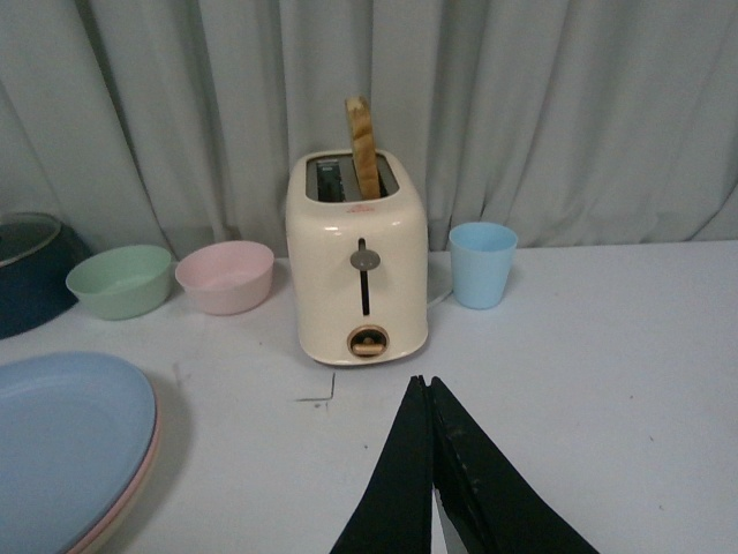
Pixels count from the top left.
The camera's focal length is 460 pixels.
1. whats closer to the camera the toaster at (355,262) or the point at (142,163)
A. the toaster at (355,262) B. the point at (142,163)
A
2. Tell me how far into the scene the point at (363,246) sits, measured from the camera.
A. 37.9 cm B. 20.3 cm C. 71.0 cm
A
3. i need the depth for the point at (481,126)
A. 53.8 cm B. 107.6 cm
A
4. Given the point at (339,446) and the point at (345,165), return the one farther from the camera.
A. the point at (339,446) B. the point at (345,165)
B
